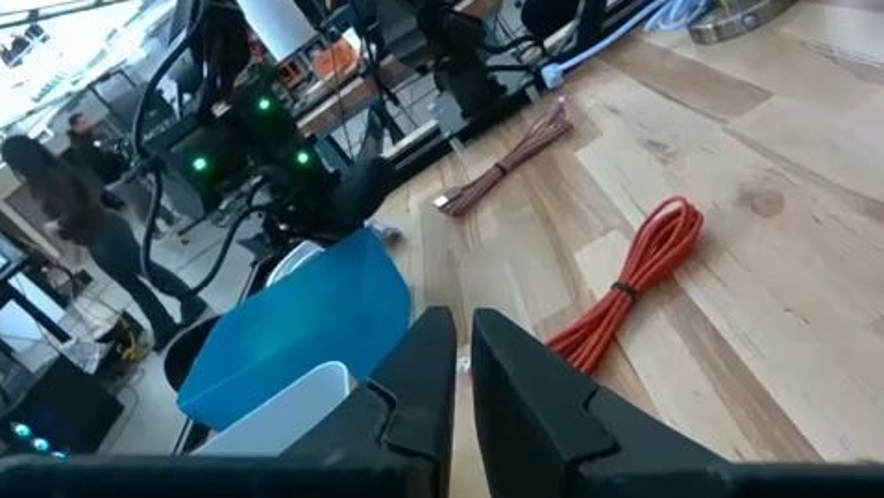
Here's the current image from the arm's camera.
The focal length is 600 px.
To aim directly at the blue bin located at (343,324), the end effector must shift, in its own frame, down.
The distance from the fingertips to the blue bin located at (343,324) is 12.6 in.
